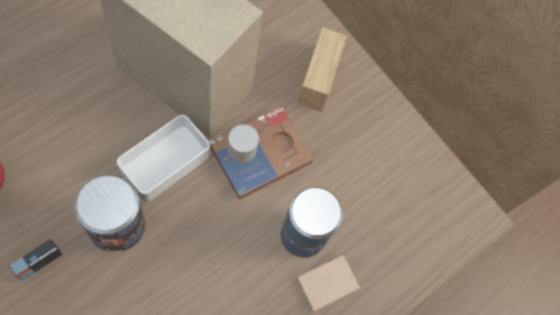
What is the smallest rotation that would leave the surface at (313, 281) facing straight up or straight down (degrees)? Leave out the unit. 0
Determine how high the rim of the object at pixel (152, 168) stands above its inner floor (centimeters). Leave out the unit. 3.7
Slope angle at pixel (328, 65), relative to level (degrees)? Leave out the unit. 0
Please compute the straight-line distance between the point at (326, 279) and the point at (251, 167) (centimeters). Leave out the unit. 18.5
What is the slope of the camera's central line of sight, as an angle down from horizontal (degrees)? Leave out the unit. 69
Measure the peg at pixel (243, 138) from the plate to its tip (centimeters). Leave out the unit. 4.2
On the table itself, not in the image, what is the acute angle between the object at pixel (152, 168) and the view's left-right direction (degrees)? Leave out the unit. 40
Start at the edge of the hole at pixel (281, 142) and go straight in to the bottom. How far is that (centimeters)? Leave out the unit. 0.7
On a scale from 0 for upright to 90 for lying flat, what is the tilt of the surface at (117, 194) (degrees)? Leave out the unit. 90
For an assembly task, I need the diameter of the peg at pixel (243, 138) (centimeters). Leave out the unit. 4.0
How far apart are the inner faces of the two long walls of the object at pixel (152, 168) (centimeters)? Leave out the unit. 6.0
